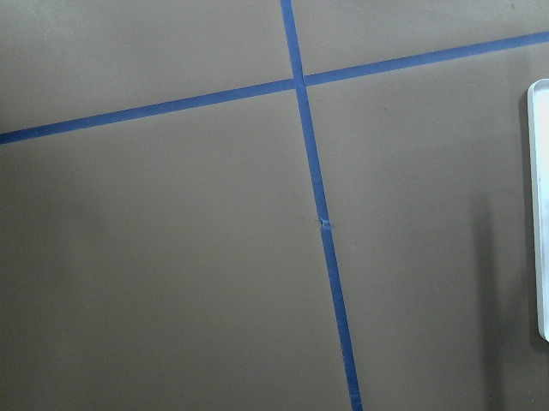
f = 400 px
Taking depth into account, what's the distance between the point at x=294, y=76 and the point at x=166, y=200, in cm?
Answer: 16.7
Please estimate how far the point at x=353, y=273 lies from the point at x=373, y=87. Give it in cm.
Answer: 17.4
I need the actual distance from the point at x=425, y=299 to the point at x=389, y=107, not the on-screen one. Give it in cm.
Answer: 18.2
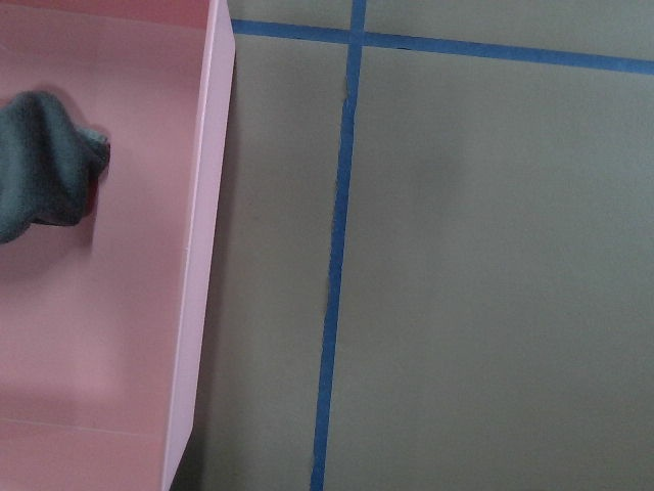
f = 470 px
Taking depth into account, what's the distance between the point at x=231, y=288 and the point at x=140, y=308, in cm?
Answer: 6.8
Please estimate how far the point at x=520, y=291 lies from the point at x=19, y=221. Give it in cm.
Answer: 35.0
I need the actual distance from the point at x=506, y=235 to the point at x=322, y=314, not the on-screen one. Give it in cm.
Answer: 15.2
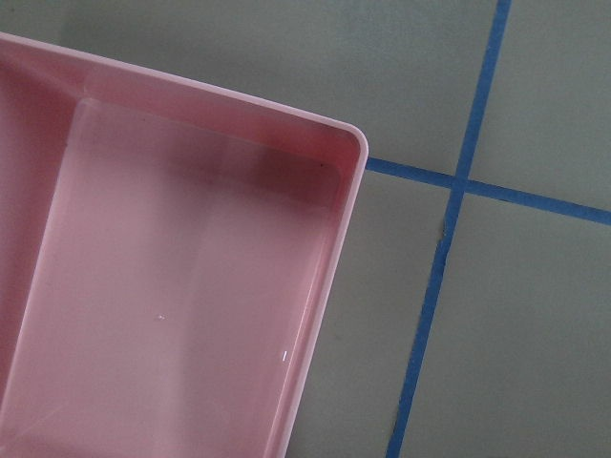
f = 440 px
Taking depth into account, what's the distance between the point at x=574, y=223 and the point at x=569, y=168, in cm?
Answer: 4.3
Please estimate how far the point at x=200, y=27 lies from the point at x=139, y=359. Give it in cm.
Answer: 27.2
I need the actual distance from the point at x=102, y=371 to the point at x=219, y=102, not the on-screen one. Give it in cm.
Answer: 24.2
